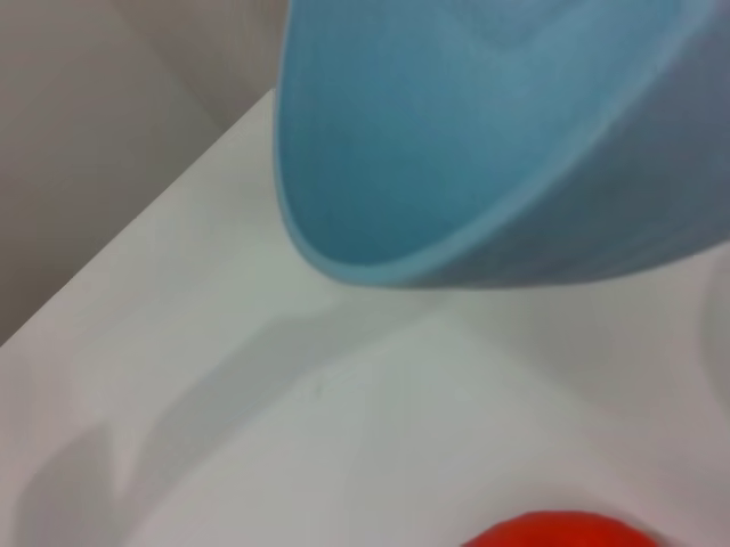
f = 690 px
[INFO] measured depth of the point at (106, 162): 1214 mm.
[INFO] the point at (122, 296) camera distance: 574 mm.
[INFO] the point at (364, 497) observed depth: 336 mm.
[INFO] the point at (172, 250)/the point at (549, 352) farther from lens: The point at (172, 250).
